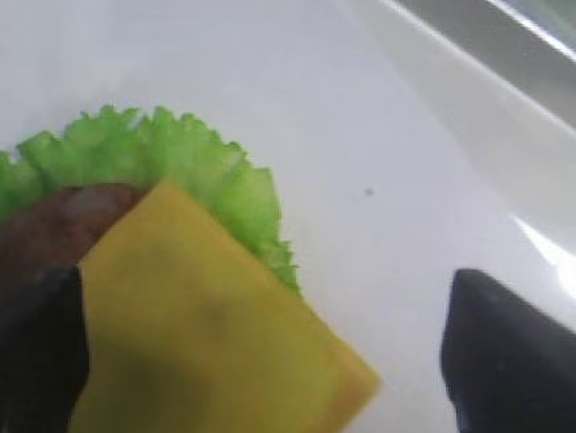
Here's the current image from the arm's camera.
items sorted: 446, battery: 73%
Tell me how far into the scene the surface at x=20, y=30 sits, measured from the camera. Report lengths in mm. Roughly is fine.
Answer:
218
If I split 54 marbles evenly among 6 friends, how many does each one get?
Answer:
Each friend gets 9 marbles.
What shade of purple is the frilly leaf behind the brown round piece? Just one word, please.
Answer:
Green
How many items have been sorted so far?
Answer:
446 items
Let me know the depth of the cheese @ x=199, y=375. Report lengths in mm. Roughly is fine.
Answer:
169
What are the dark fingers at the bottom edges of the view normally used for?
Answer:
Gripping and picking things up
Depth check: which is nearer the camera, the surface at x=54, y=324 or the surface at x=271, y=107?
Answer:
surface at x=54, y=324
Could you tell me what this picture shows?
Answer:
A close-up from a gripper camera shows a square yellow slice that looks like cheese, a brown patty and frilly green lettuce on a white surface, with dark gripper fingers at the lower edges.
